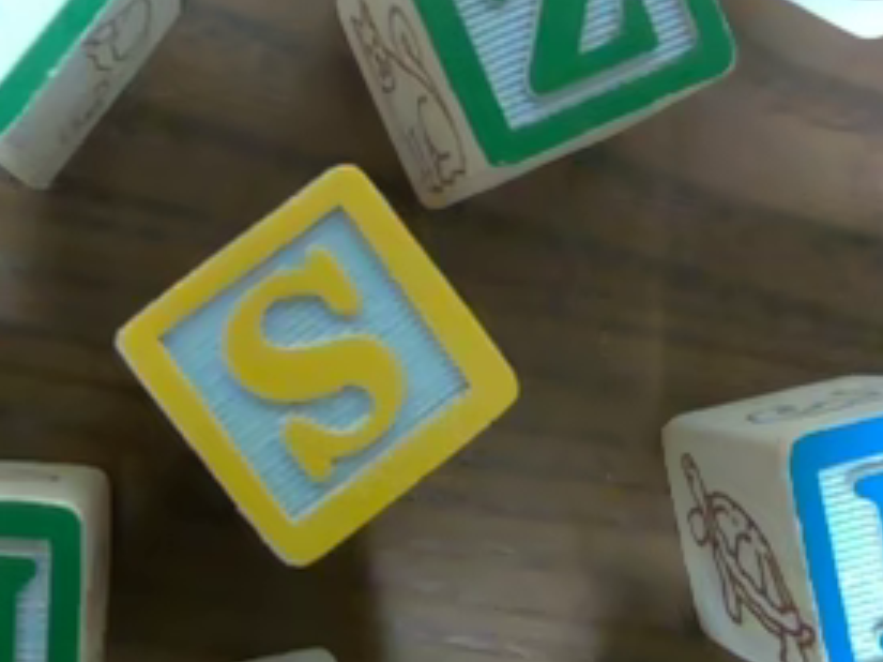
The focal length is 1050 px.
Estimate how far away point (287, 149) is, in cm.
13.3
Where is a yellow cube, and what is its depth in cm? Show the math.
Pixel: (309, 355)
Opposite edges: (202, 456), (439, 273)
Apparent size = sqrt((439 - 202)^2 + (456 - 273)^2) = 299 px
Real size: about 3.0 cm
Depth = focal length * real size / apparent size = 1050 * 3.0 / 299 = 10.5 cm
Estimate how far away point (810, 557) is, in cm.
10.8
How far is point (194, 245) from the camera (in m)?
0.132
